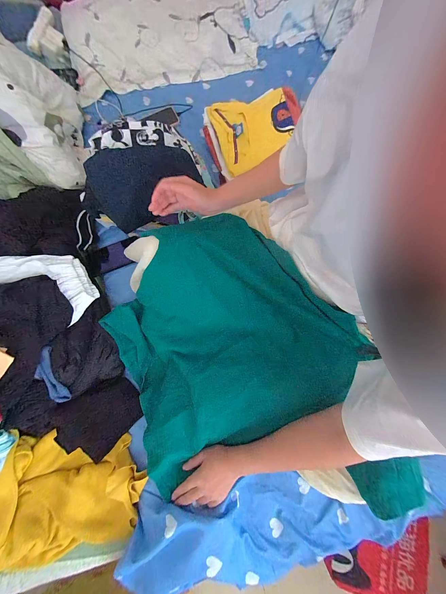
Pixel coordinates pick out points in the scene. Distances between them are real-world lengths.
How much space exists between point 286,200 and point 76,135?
29.70 inches

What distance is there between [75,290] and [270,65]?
3.485 ft

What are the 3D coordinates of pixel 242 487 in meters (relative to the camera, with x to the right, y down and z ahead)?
(0.042, 0.416, 0.458)

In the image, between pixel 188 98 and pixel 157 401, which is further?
pixel 188 98

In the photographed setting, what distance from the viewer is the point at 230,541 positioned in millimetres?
409

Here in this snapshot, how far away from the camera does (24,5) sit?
827 millimetres

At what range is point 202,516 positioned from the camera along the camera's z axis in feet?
1.314

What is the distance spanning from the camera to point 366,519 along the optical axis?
44.6 cm

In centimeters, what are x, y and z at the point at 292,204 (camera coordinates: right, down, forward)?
(14.6, -19.7, 44.6)

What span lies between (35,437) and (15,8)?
153.9 cm

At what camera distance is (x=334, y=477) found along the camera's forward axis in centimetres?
34.3

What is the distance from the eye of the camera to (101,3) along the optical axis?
74.7 cm

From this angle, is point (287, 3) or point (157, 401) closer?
point (157, 401)

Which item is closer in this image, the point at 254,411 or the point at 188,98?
the point at 254,411

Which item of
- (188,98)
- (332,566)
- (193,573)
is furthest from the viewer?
(188,98)

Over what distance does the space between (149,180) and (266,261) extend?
1.182 feet

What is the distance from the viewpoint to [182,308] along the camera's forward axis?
479 mm

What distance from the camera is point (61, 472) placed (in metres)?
0.512

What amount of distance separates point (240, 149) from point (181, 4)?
0.664 m

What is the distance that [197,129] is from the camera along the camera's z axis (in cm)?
73.7

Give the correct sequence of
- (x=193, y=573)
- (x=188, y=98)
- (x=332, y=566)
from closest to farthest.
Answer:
(x=193, y=573) < (x=332, y=566) < (x=188, y=98)

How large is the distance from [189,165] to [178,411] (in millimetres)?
585

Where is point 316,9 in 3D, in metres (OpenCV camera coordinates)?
(0.348, -1.067, 0.780)
